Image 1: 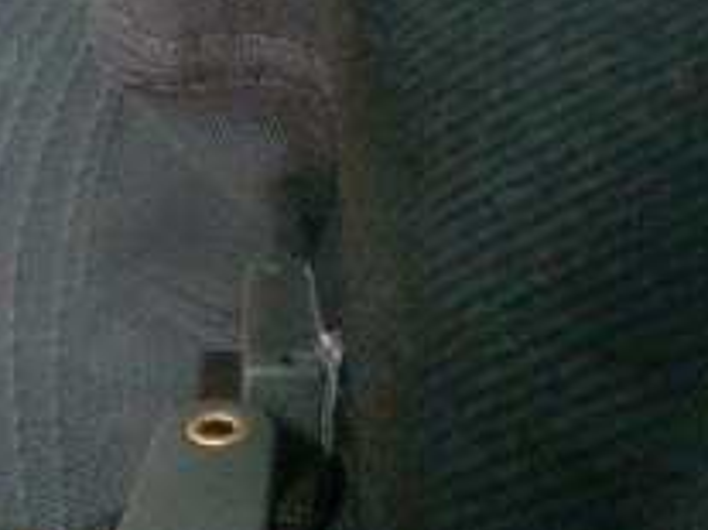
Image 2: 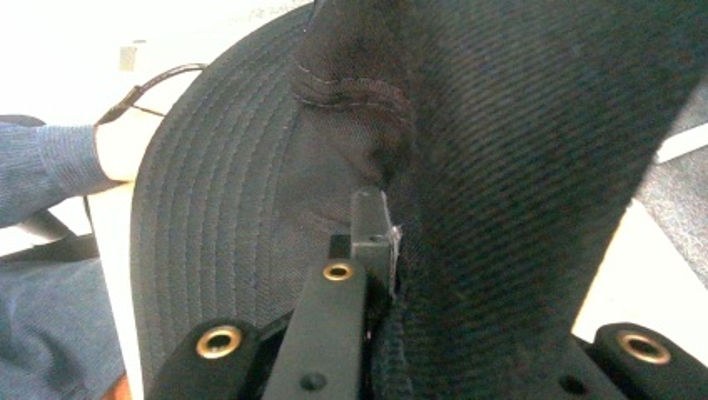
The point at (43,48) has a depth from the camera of 49.7 centimeters.
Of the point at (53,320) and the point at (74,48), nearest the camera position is the point at (53,320).
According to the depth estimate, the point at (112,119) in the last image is 38.2 centimeters from the camera.
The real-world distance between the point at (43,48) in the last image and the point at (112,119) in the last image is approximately 24.1 centimeters.
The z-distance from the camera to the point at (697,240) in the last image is 118.2 centimeters.
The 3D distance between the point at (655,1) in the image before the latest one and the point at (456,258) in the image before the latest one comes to 2.2 centimeters.
